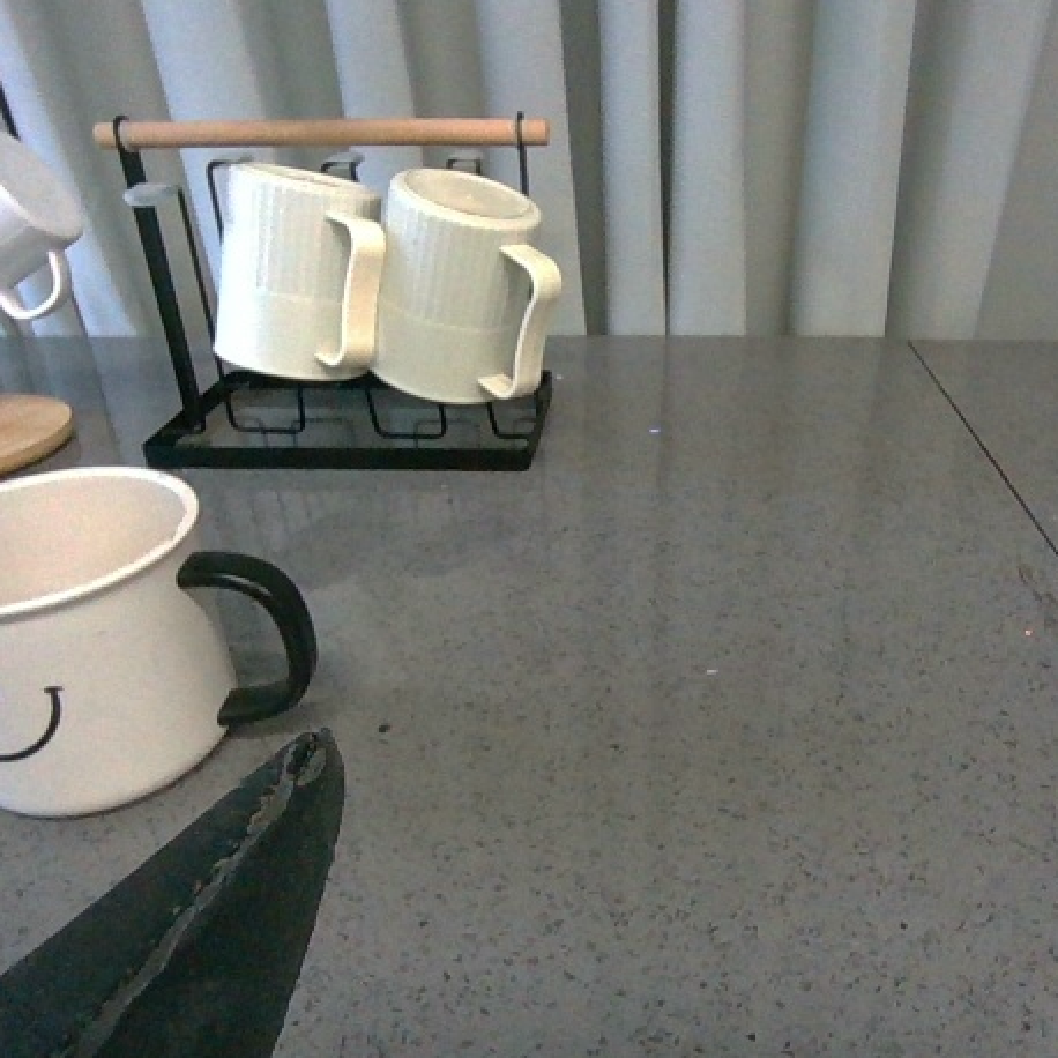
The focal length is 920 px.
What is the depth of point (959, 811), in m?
0.289
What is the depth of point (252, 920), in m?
0.079
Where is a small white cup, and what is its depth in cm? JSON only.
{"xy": [303, 241], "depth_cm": 42.0}
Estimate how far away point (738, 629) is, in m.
0.372
